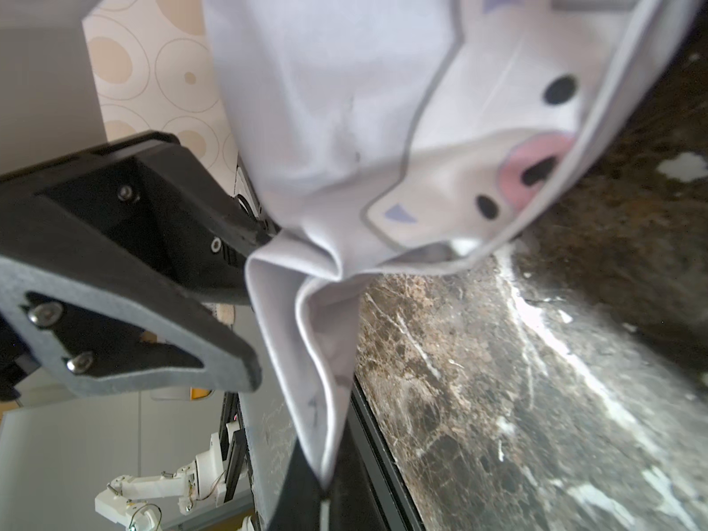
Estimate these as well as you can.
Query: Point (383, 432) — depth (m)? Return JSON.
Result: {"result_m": 0.233}
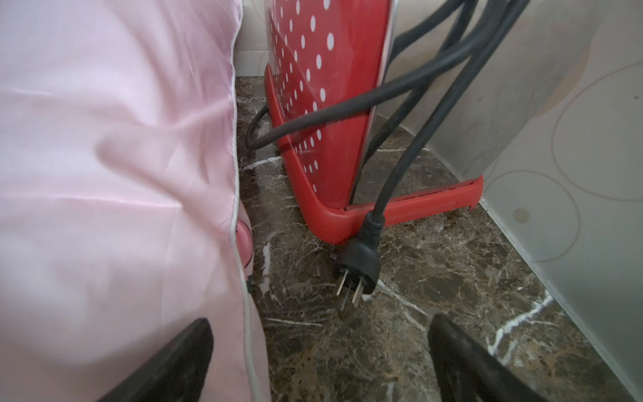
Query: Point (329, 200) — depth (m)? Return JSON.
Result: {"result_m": 0.170}
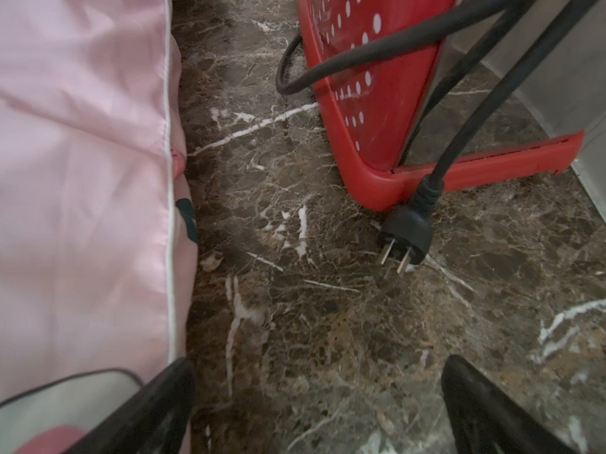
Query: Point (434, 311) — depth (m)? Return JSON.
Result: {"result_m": 0.168}
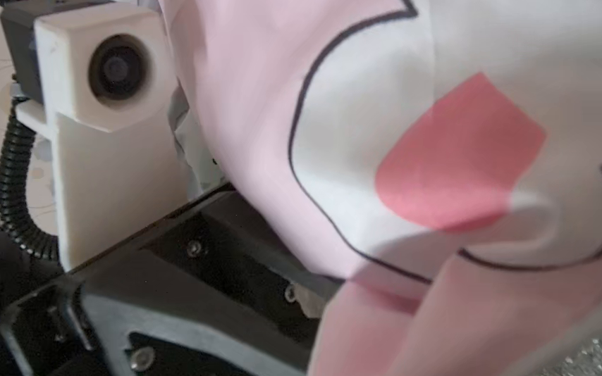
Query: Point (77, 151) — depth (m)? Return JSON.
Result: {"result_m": 0.155}
